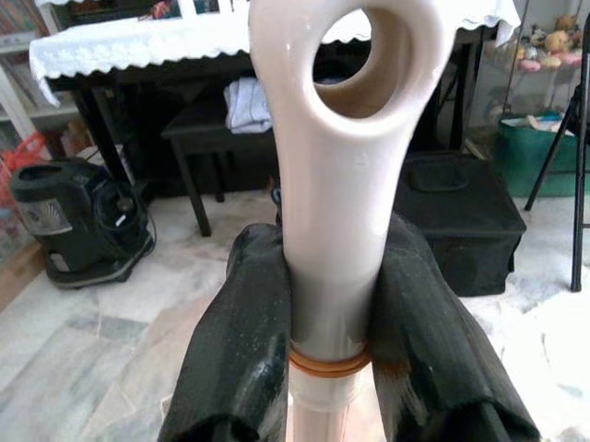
So how far away from us is the cream broom handle at (344, 166) in this picture in inches?
2.4
whether the spot at pixel (321, 337) is farther from the viewer than the spot at pixel (229, 22)
no
How much distance separates the camera from the spot at pixel (138, 22) in inches?
48.6
Let me know the depth of the spot at pixel (513, 317). (in inches)
38.4
Would the spot at pixel (353, 349) be more than 1.8 inches from the camera in this shot?
yes
Work out how far the spot at pixel (364, 78) is from the camera's viewpoint. (in inches)
2.8
